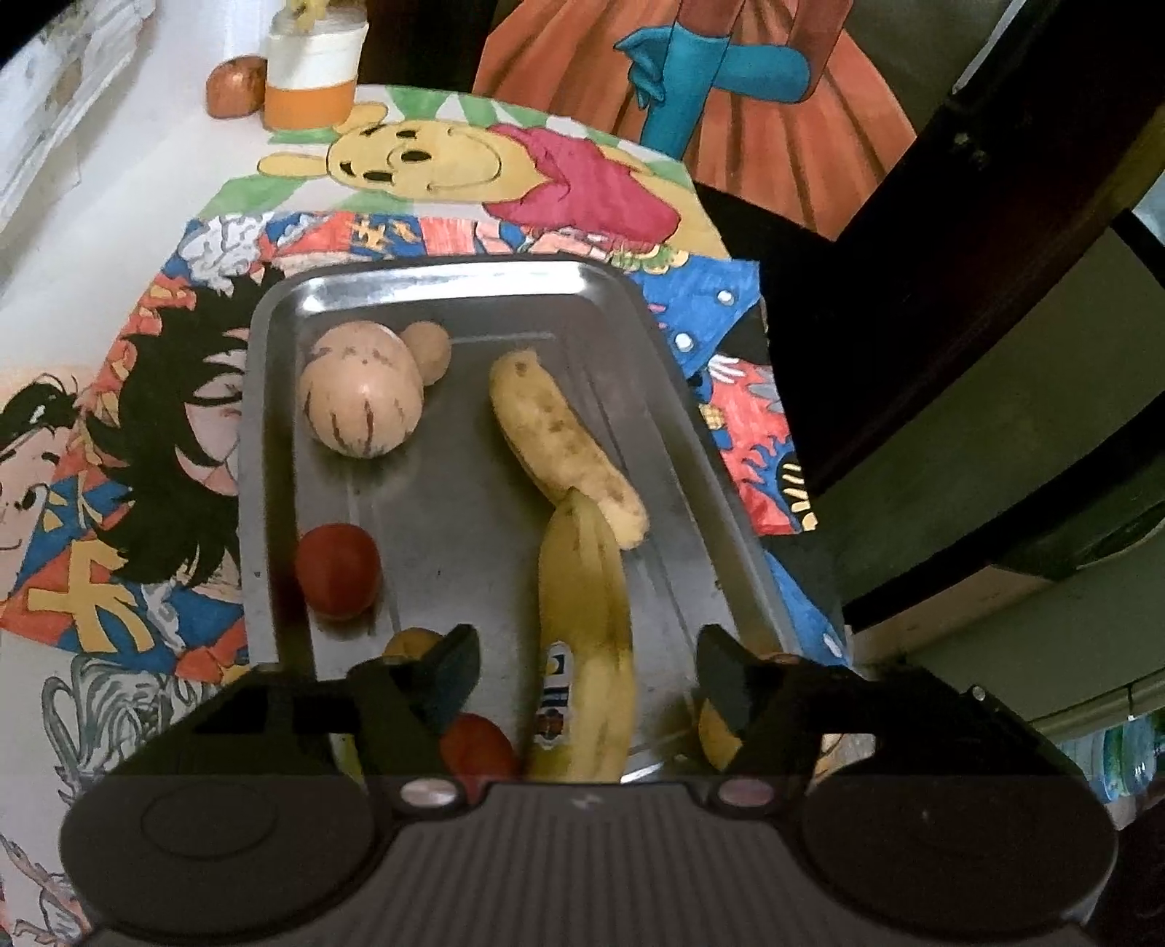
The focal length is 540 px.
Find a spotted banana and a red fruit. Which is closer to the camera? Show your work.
Spotted banana: at (565, 445), depth ≈ 19.8 cm
Red fruit: at (337, 570), depth ≈ 15.9 cm
Depths: 15.9 < 19.8
Closer to the camera: red fruit
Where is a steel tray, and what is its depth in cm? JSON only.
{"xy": [641, 328], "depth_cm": 26.6}
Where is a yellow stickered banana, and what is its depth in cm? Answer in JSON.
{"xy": [583, 649], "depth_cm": 15.8}
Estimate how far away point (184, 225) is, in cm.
23.1
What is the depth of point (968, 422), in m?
0.619
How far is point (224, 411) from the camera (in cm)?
19.1
